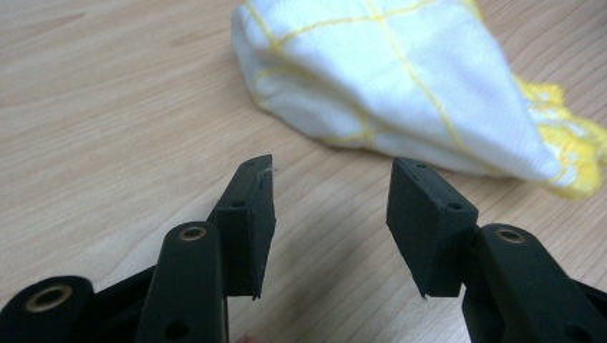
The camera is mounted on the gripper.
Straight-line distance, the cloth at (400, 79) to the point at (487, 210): 2.6 inches.
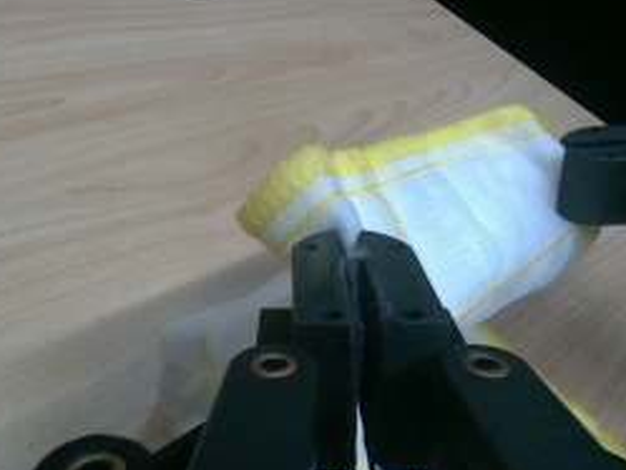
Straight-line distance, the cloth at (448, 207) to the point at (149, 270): 4.7 inches.
